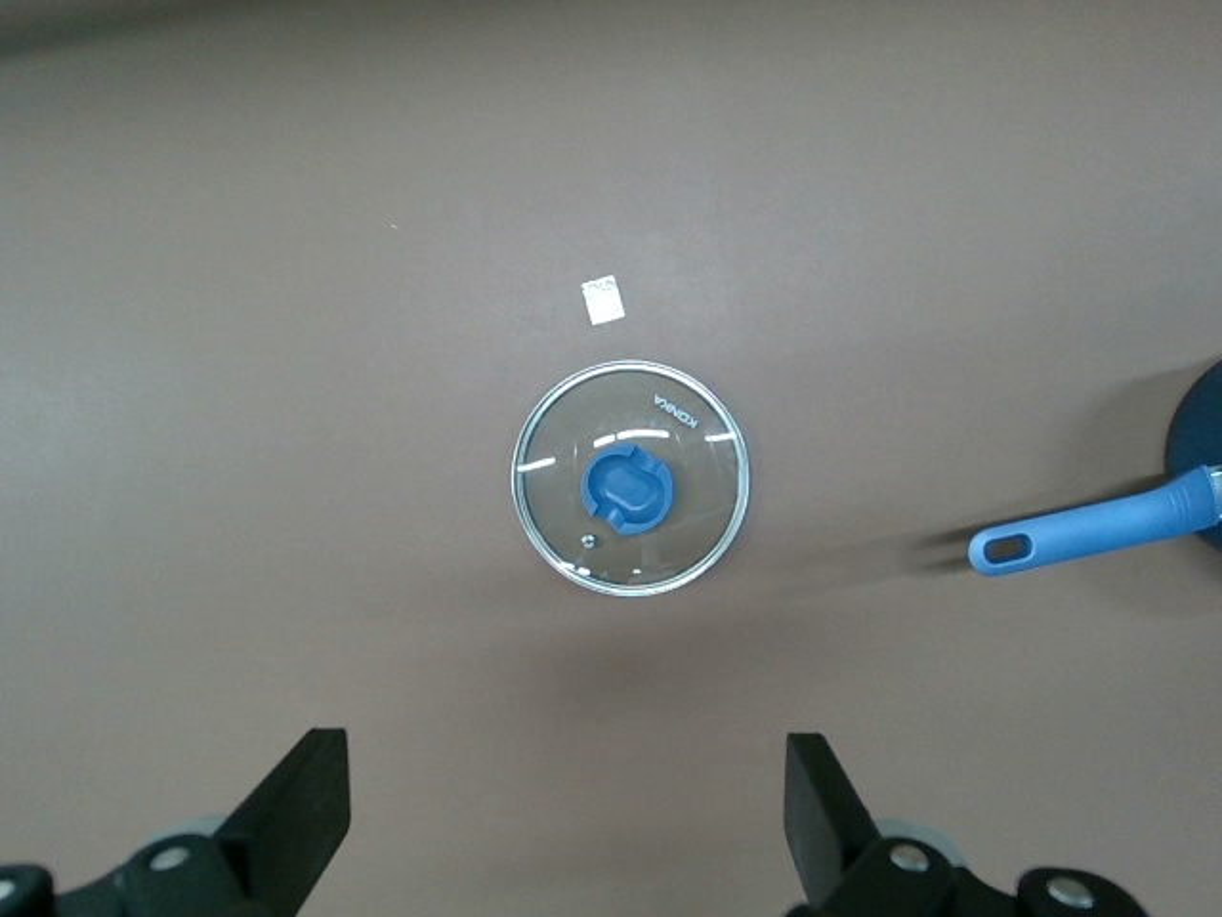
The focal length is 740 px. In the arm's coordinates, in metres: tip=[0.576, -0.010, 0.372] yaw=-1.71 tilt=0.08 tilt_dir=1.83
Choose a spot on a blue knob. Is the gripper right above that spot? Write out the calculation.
Blue knob: at (625, 482)
Going straight down, the gripper lands at: (636, 501)
Offset right in the picture ≈ -0.007 m
Offset up in the picture ≈ 0.013 m
Picture right, in the arm's axes = (cos(yaw), sin(yaw)) = (cos(-1.71), sin(-1.71)) = (-0.139, -0.990)
Picture up, in the arm's axes = (-sin(yaw), cos(yaw)) = (0.990, -0.139)
Move = offset right × picture right + offset up × picture up = -0.007 × (-0.139, -0.990) + 0.013 × (0.990, -0.139) = (0.014, 0.005) m
Target = tip + move = (0.576, -0.010) + (0.014, 0.005) = (0.590, -0.005) m
Distance to move = √(0.014² + 0.005²) = 0.015 m
Lined up (within 0.02 m)? 0.015 < 0.02, so yes
